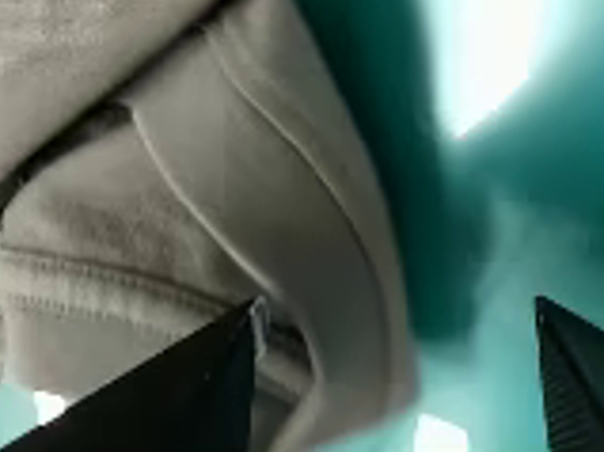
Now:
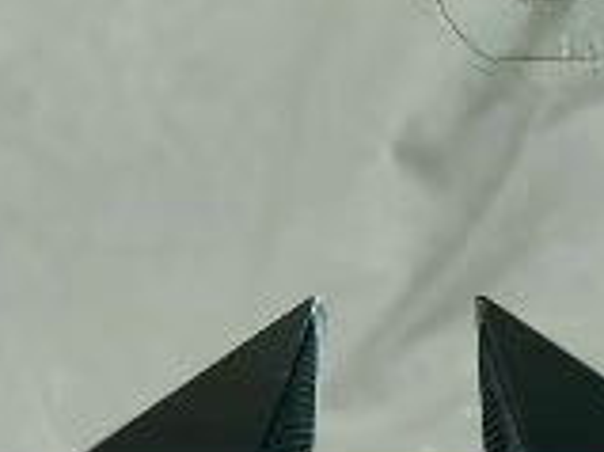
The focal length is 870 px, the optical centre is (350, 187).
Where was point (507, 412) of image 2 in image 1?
on the gripper
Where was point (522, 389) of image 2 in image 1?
on the gripper
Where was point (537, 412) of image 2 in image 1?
on the gripper
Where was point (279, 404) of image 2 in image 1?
on the gripper
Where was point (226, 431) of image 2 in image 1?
on the gripper
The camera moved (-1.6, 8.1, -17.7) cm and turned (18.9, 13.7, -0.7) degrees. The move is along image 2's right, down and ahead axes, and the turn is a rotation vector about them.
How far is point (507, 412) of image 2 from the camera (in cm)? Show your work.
In image 1: it moves with the camera, so can't triangulate
Depth by eye ≈ 14.5 cm
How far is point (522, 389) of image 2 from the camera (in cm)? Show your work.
In image 1: it moves with the camera, so can't triangulate
Depth by eye ≈ 13.4 cm
